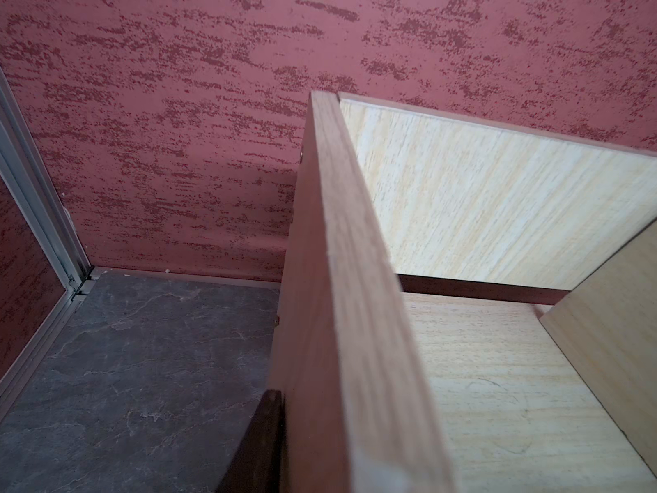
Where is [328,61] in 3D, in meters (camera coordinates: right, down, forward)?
(-0.001, -0.196, 0.311)

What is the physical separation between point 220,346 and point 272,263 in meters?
0.16

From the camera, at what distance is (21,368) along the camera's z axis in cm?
34.4

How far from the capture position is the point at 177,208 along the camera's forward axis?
0.41m

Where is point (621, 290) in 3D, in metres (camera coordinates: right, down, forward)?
(0.170, 0.024, 0.175)

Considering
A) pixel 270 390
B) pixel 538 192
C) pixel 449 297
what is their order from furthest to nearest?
pixel 449 297
pixel 538 192
pixel 270 390

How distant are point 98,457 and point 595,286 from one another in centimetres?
46.6

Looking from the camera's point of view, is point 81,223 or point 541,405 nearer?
point 541,405

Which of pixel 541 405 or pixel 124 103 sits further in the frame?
pixel 124 103

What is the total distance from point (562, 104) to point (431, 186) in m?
0.37

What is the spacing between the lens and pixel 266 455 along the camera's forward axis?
0.06 m

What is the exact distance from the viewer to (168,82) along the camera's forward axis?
30.6 centimetres

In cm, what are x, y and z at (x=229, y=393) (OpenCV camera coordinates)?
(-13.1, 18.1, 35.7)

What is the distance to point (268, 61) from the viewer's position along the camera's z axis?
30.4 centimetres

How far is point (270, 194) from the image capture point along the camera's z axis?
0.41 meters

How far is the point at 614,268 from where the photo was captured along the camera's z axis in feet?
0.59

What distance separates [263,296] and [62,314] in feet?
1.03

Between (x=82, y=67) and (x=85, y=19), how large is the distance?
47mm

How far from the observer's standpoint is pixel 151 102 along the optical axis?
1.036 ft

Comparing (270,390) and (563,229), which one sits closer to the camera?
(270,390)

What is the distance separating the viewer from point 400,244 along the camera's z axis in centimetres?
16.1

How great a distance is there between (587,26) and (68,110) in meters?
0.60

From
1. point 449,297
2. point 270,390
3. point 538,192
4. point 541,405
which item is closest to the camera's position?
point 270,390
